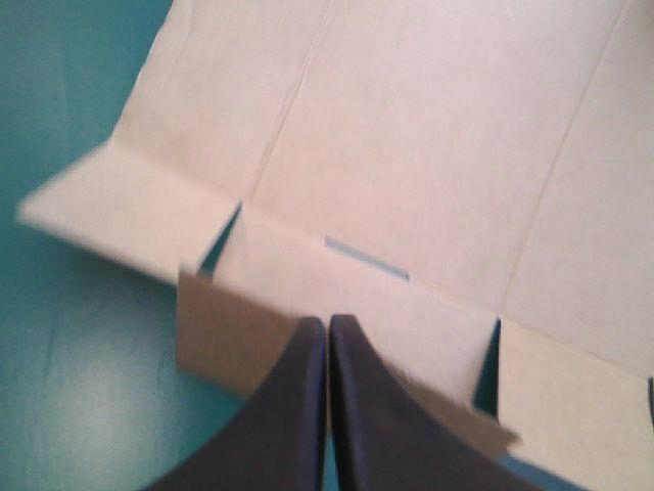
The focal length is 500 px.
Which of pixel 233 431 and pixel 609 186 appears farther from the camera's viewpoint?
pixel 609 186

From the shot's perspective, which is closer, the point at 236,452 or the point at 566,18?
the point at 236,452

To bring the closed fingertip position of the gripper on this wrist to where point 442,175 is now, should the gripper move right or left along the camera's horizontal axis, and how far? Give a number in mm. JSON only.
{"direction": "right", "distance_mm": 81}

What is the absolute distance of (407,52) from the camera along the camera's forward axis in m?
0.363

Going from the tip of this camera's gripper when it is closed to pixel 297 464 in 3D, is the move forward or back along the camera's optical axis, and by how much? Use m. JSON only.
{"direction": "back", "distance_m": 0.057}

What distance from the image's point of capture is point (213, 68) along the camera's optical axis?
1.183 feet

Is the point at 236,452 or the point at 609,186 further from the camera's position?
the point at 609,186

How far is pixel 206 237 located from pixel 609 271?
0.871ft

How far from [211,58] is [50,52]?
0.113 meters

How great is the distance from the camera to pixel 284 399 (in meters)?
0.081

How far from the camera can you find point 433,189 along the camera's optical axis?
13.64 inches

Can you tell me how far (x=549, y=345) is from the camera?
32.7 centimetres

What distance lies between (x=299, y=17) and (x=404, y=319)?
225 millimetres

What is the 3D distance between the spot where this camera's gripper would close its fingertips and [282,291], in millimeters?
214

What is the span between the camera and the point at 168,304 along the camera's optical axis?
1.080 feet

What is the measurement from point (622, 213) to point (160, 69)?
333 mm

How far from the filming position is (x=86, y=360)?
322 millimetres

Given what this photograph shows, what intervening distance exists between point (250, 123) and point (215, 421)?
19.8 cm

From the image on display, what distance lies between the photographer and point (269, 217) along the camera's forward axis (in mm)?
341

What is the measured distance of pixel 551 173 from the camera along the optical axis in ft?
1.144

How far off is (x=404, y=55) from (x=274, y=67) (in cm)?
9.3

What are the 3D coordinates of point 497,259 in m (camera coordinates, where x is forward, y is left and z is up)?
(0.338, -0.116, -0.026)

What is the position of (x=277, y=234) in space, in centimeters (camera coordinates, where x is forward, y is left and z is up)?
(33.9, 3.1, -1.0)

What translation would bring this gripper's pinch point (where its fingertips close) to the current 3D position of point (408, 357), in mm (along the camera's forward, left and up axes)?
(205, -53, -57)

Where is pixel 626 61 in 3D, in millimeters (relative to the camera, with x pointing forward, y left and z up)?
(362, -215, 112)
